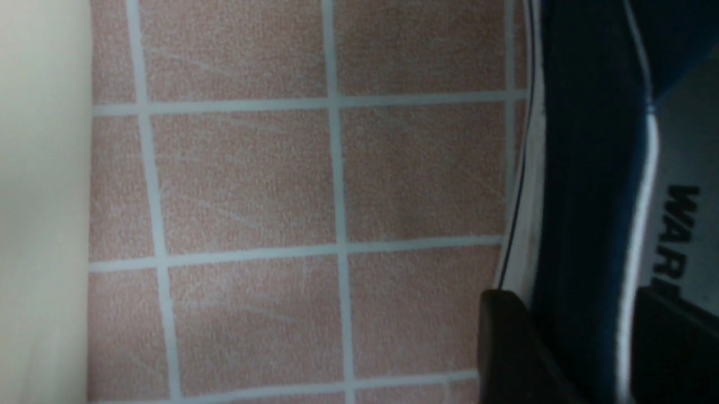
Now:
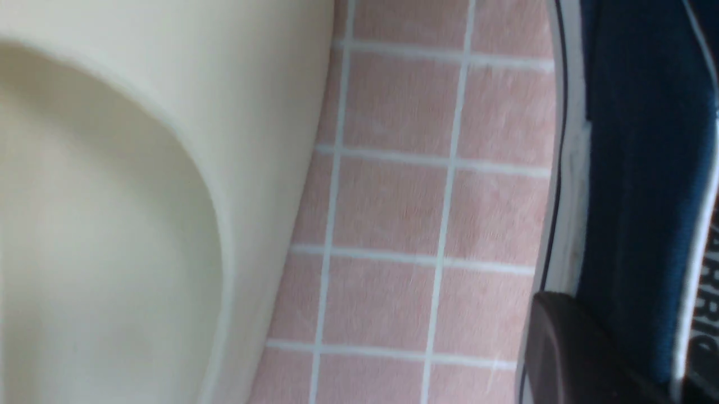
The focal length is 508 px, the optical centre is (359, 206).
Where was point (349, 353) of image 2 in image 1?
[231, 400]
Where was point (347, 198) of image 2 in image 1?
[179, 178]
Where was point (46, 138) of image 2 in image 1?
out of view
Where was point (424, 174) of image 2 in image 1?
[293, 122]
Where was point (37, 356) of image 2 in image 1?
out of view
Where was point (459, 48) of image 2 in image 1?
out of view
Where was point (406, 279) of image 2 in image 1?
[295, 283]
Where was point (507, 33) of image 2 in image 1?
out of view
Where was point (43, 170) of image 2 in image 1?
out of view
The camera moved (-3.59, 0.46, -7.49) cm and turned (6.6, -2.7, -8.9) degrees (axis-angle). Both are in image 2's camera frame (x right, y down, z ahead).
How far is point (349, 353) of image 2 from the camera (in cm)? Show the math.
Match in image 1: (231, 400)
Lens distortion: small
Without the rotation = (231, 400) rotated by (-6.6, 2.7, 8.9) degrees = (216, 446)
Parallax in x = 216 - 349 = -133 px
Pixels from centre = 216 - 359 = -143 px
Depth = (focal length * move right - pixels from centre * move ahead) / parallax = (508 * (-3.59) - (-143) * (-7.49)) / (-133) = (-1823.72 - 1071.07) / (-133) = -2894.79 / (-133) = 21.8 cm
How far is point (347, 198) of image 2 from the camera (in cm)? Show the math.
Match in image 1: (179, 178)
Lens distortion: small
Without the rotation = (179, 178) rotated by (-6.6, 2.7, 8.9) degrees = (208, 211)
Parallax in x = 208 - 347 = -139 px
Pixels from centre = 208 - 359 = -151 px
Depth = (focal length * move right - pixels from centre * move ahead) / parallax = (508 * (-3.59) - (-151) * (-7.49)) / (-139) = (-1823.72 - 1130.99) / (-139) = -2954.71 / (-139) = 21.3 cm
